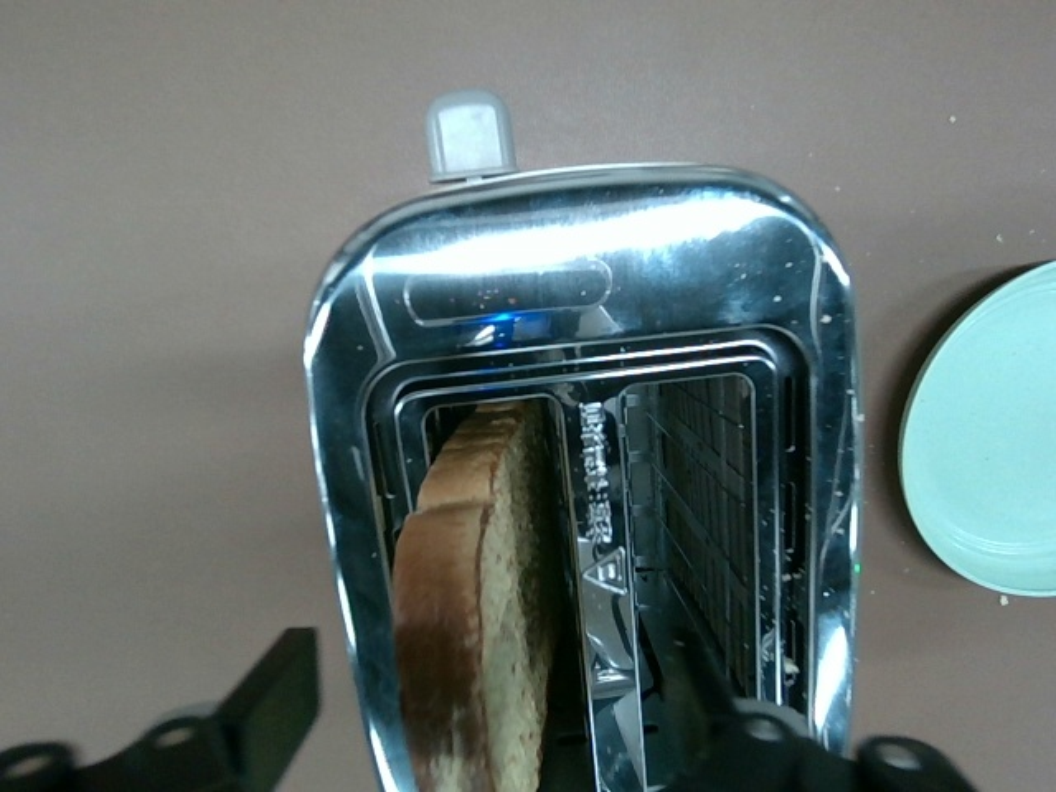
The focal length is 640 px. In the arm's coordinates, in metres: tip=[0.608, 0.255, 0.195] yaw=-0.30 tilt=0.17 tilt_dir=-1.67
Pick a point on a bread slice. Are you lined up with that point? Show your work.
Bread slice: pixel (474, 576)
Where the gripper would land: (493, 644)
Gap right in the picture ~ -0.002 m
Gap up in the picture ~ 0.031 m
Picture right, in the arm's axes = (cos(yaw), sin(yaw)) = (cos(-0.30), sin(-0.30)) = (0.955, -0.296)
Picture up, in the arm's axes = (-sin(yaw), cos(yaw)) = (0.296, 0.955)
Move = gap right * picture right + gap up * picture up = -0.002 * (0.955, -0.296) + 0.031 * (0.296, 0.955) = (0.007, 0.030) m
Target = tip + move = (0.608, 0.255) + (0.007, 0.030) = (0.615, 0.285) m
Length of the move = sqrt(0.007**2 + 0.030**2) = 0.031 m
Lined up (within 0.02 m)? 0.031 >= 0.02, so no
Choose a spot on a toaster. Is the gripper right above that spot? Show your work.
Toaster: pixel (665, 304)
Where the gripper would land: (493, 644)
Gap right in the picture ~ 0.046 m
Gap up in the picture ~ 0.084 m
Picture right, in the arm's axes = (cos(yaw), sin(yaw)) = (cos(-0.30), sin(-0.30)) = (0.955, -0.296)
Picture up, in the arm's axes = (-sin(yaw), cos(yaw)) = (0.296, 0.955)
Move = gap right * picture right + gap up * picture up = 0.046 * (0.955, -0.296) + 0.084 * (0.296, 0.955) = (0.069, 0.067) m
Target = tip + move = (0.608, 0.255) + (0.069, 0.067) = (0.677, 0.322) m
Length of the move = sqrt(0.069**2 + 0.067**2) = 0.096 m
Lined up (within 0.02 m)? 0.096 >= 0.02, so no
